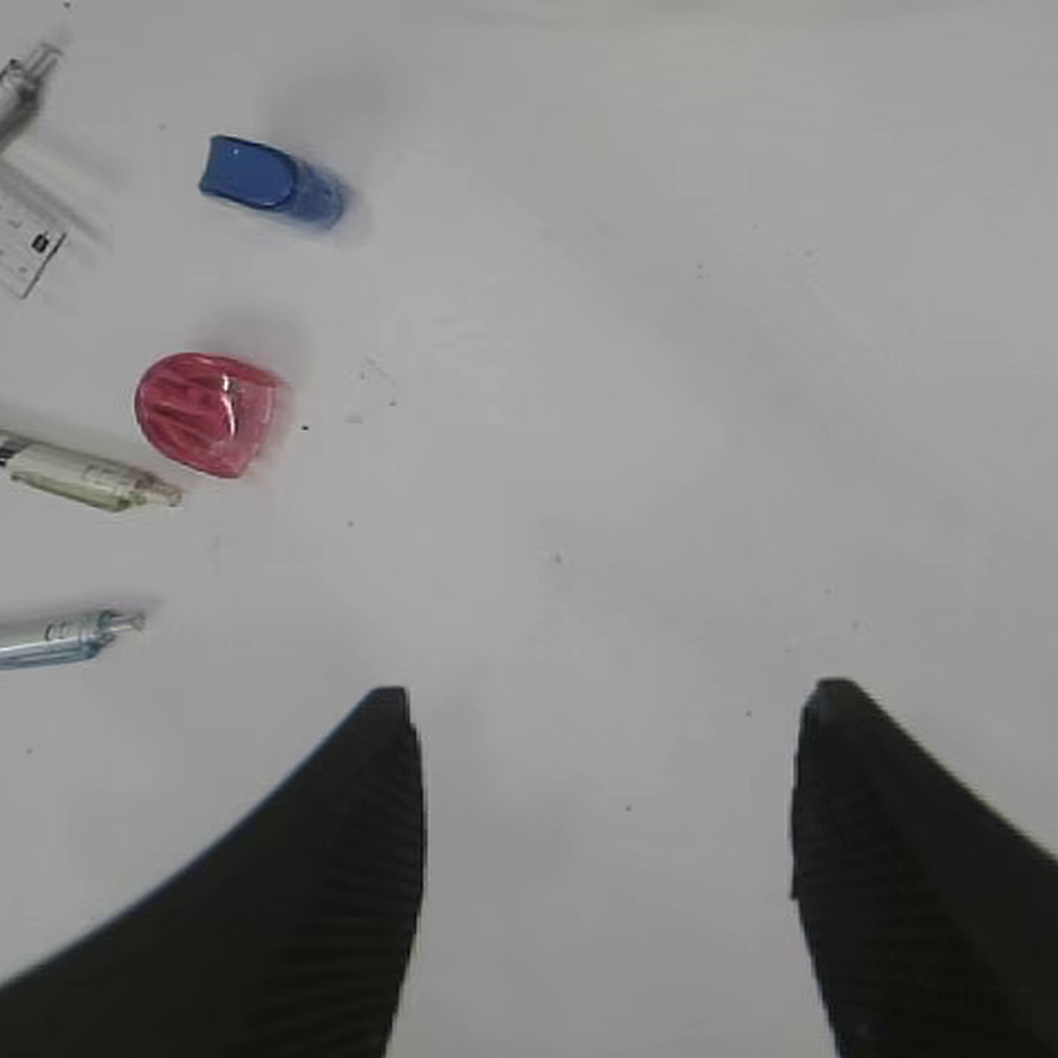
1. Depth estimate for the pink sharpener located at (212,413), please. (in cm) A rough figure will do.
About 35 cm
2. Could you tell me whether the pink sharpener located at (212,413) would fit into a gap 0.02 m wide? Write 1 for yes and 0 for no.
0
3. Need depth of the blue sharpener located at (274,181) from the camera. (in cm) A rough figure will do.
About 32 cm
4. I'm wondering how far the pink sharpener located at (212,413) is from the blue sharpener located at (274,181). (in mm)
About 78 mm
